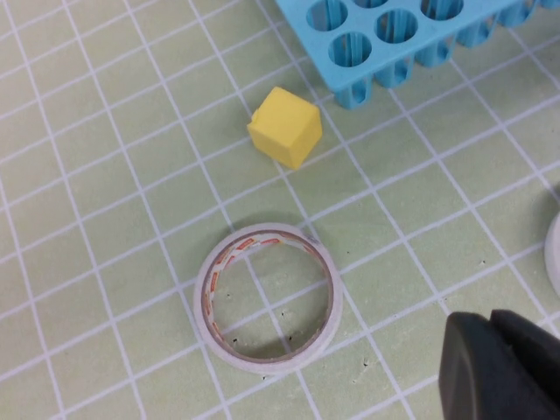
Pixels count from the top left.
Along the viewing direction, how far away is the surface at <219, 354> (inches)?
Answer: 12.5 in.
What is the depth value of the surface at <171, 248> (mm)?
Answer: 369 mm.
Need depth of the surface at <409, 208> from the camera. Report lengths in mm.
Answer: 353 mm.
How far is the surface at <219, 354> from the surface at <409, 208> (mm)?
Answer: 154 mm.
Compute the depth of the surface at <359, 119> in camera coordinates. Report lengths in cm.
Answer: 38.5 cm.
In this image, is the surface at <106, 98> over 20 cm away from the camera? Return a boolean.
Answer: True
